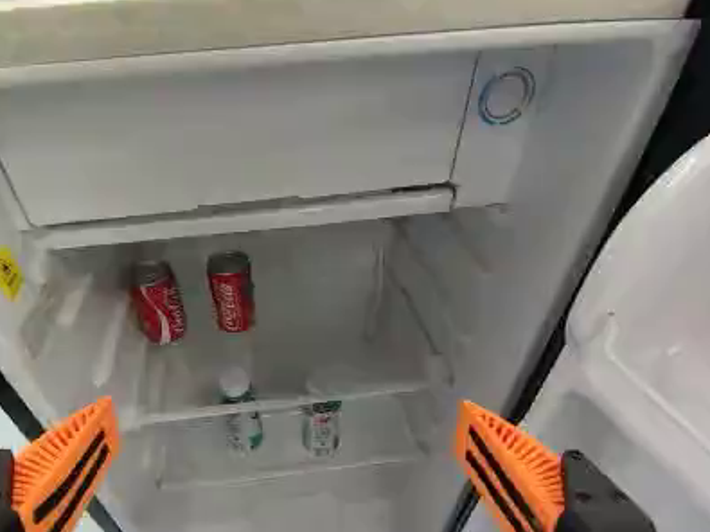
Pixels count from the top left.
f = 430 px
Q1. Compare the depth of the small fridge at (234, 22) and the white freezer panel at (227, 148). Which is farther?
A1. The white freezer panel.

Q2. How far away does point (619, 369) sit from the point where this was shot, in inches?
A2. 9.8 inches.

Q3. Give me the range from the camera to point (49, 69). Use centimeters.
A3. 18.1 centimeters.

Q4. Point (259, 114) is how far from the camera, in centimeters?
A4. 30.0 centimeters.

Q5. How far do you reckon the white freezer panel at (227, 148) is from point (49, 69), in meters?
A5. 0.133 meters.

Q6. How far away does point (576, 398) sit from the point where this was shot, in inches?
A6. 11.0 inches.

